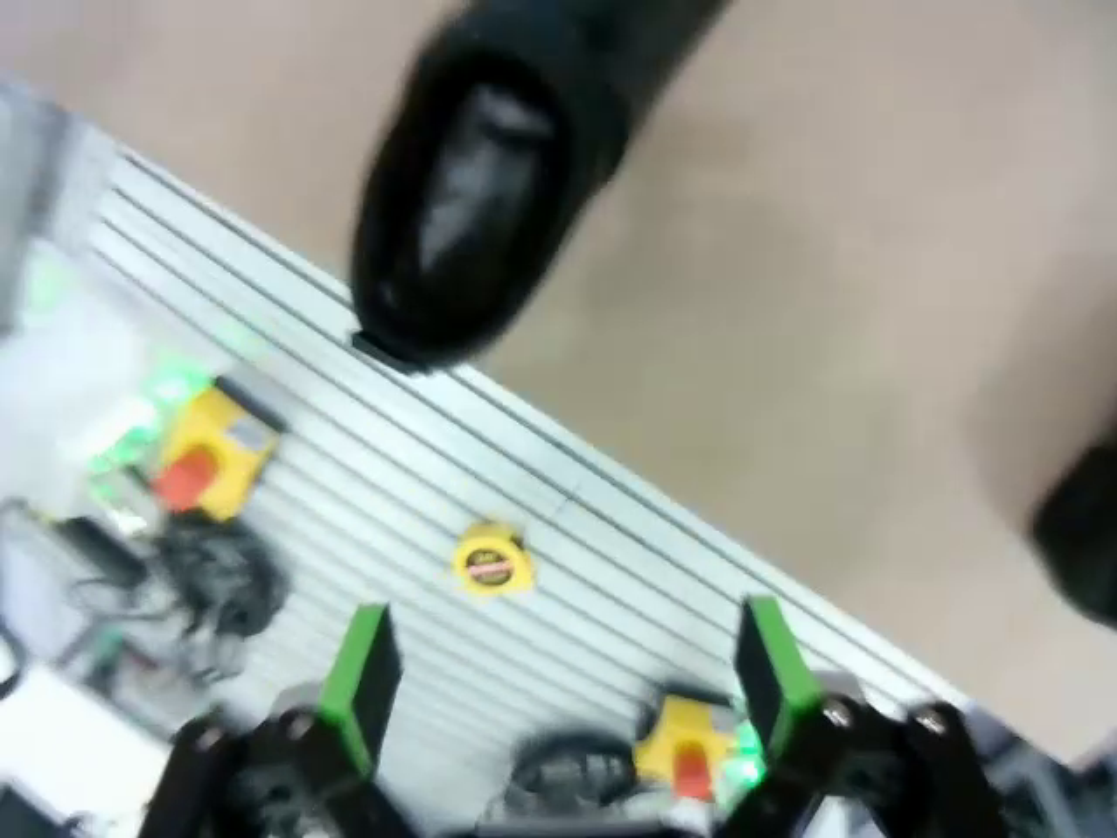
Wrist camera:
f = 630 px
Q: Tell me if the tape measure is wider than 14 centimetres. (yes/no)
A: No
